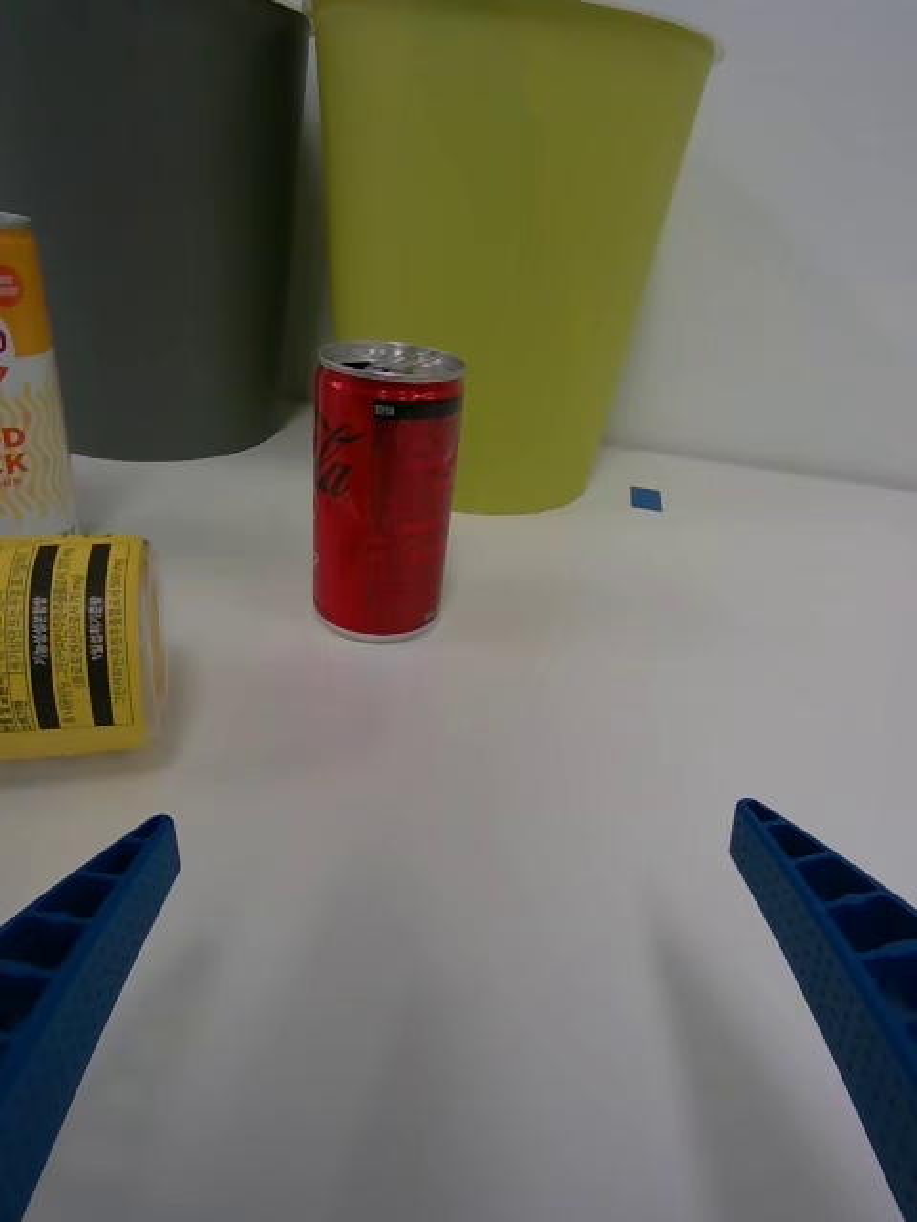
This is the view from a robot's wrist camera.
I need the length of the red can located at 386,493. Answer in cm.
about 11.1 centimetres
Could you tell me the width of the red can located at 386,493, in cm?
about 5.1 centimetres
